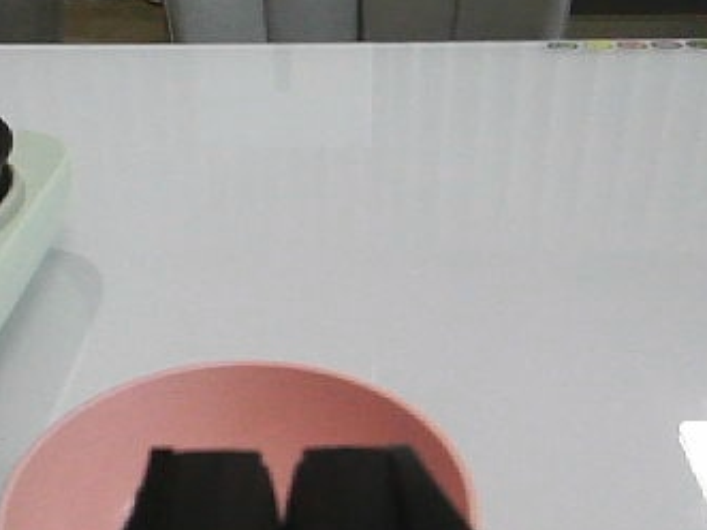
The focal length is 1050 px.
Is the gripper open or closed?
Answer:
Slightly open, with a narrow gap
From where this photo was taken, how far away is the pink bowl at x=227, y=407 (centimetres)?
Answer:
36.0
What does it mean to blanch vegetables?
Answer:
Boil briefly, then chill in ice water
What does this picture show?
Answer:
A robot gripper's dark fingers are over a pink bowl on a shiny white table, with part of a pale green object at the left edge.
Checking: how far is the spot at pixel x=325, y=208 from my camera right now (centimetres)?
Answer:
60.9
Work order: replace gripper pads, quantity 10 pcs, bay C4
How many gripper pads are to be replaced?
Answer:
10 pcs
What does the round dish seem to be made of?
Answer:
It seems to be made of smooth plastic.
